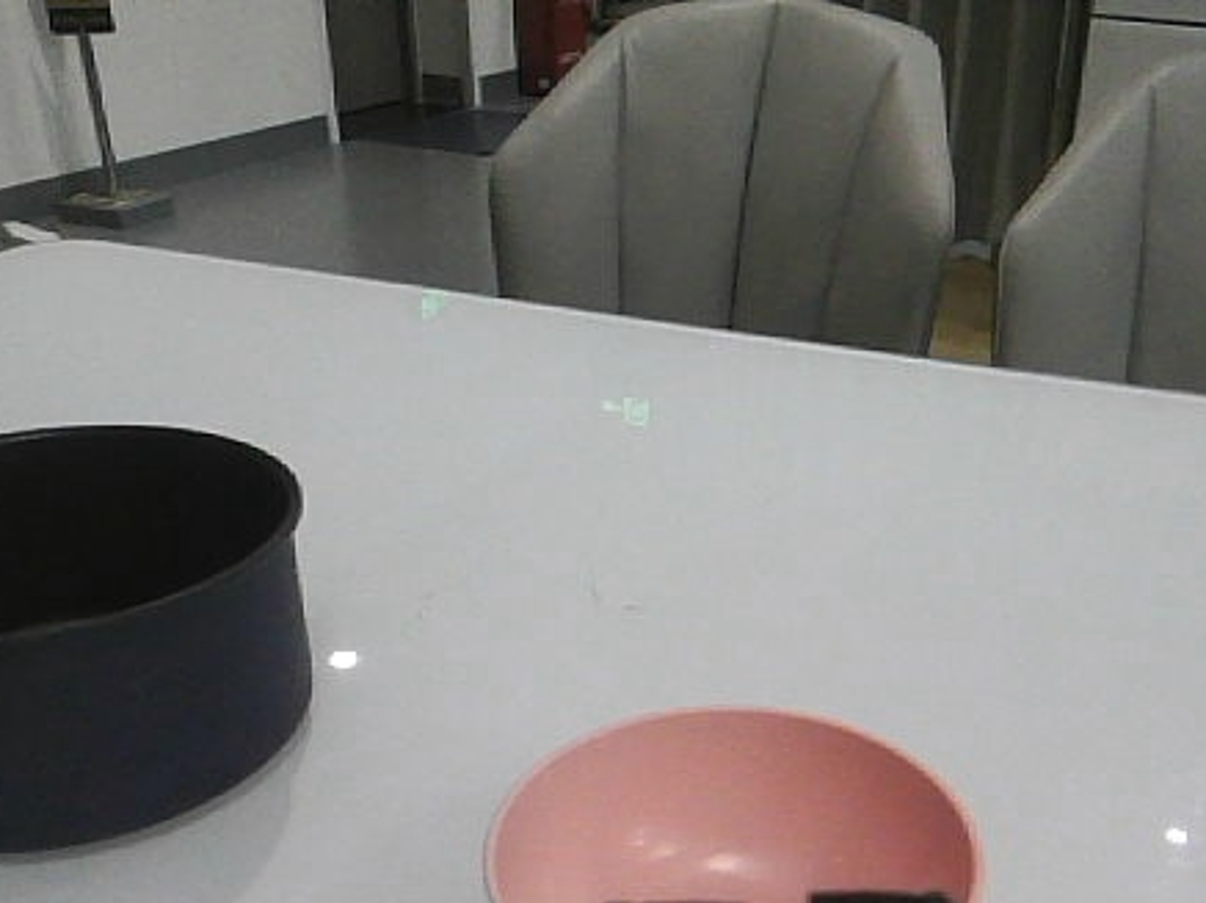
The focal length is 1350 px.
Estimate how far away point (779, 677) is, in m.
0.549
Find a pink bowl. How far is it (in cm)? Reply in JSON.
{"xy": [749, 807], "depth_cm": 42.3}
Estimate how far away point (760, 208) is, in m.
1.389
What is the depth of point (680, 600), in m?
0.603
